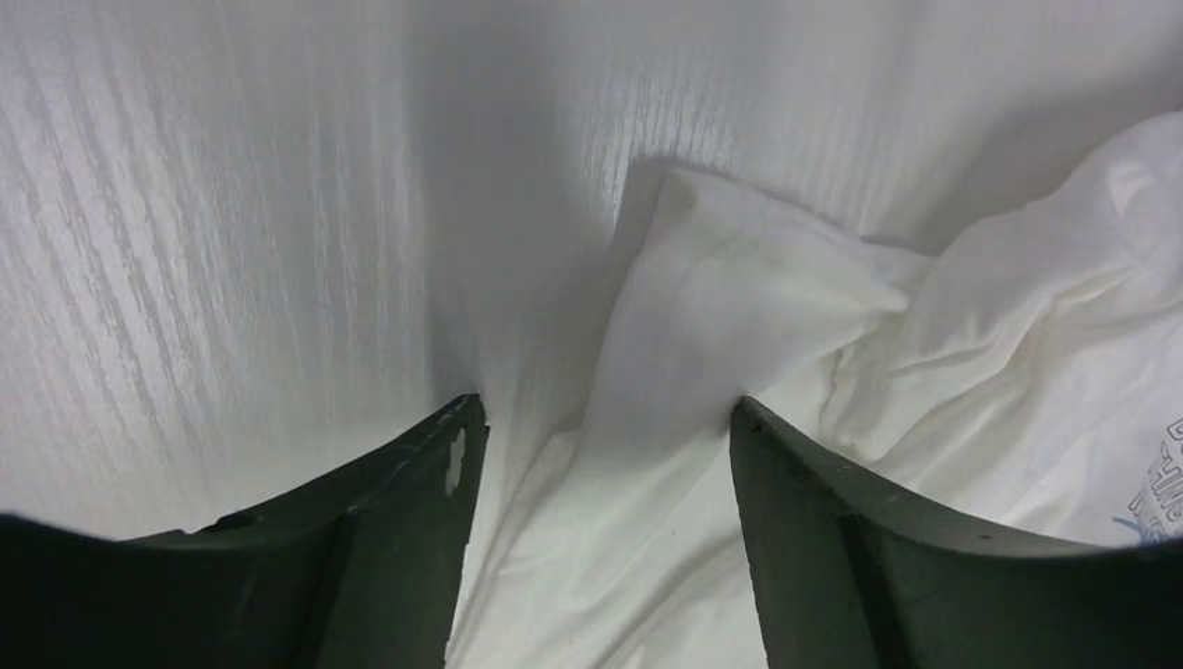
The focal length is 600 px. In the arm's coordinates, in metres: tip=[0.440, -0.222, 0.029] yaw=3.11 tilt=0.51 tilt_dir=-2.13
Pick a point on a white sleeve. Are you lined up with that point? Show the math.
White sleeve: pixel (727, 279)
Where the gripper would land: (592, 395)
Offset right in the picture ≈ 0.034 m
Offset up in the picture ≈ 0.030 m
Picture right, in the arm's axes = (cos(yaw), sin(yaw)) = (cos(3.11), sin(3.11)) = (-1.000, 0.032)
Picture up, in the arm's axes = (-sin(yaw), cos(yaw)) = (-0.032, -1.000)
Move = offset right × picture right + offset up × picture up = 0.034 × (-1.000, 0.032) + 0.030 × (-0.032, -1.000) = (-0.035, -0.029) m
Target = tip + move = (0.440, -0.222) + (-0.035, -0.029) = (0.405, -0.251) m
Length of the move = √((-0.035)² + (-0.029)²) = 0.045 m
Lined up (within 0.02 m)? 0.045 ≥ 0.02, so no
